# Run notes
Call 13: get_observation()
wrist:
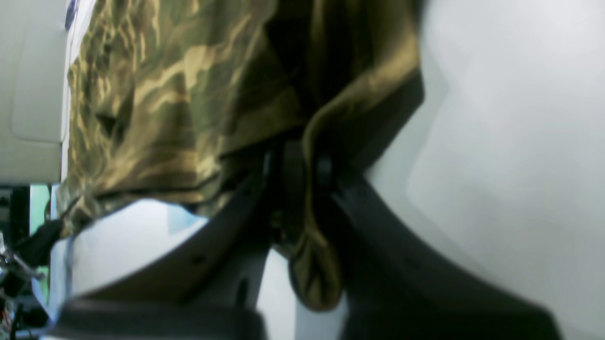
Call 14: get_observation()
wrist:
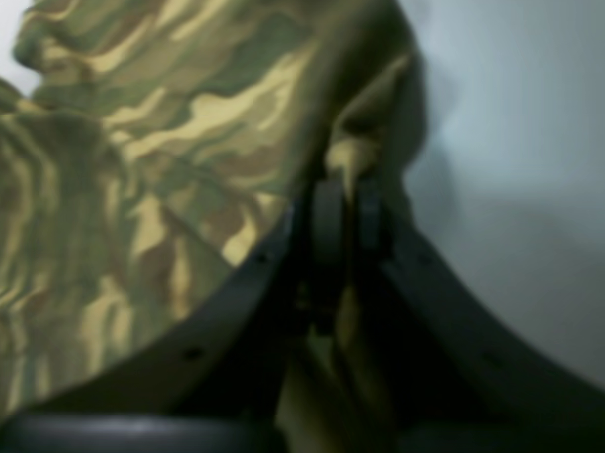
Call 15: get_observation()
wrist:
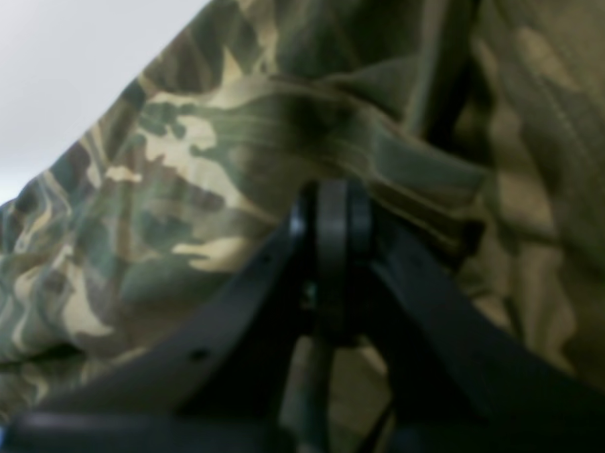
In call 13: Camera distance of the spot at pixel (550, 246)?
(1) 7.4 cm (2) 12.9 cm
(1)
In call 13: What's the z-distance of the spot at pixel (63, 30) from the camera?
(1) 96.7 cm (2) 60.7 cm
(2)
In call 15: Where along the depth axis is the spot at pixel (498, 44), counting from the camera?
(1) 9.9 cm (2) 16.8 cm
(1)
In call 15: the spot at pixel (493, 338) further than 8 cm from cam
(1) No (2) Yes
(1)
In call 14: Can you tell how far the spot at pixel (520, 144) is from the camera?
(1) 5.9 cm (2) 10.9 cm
(2)
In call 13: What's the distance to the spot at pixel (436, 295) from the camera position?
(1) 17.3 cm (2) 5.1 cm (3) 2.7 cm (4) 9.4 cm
(2)
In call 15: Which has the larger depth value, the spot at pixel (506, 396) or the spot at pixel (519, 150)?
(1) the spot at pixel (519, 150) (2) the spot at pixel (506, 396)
(1)
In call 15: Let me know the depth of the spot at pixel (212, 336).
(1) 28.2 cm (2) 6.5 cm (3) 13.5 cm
(2)
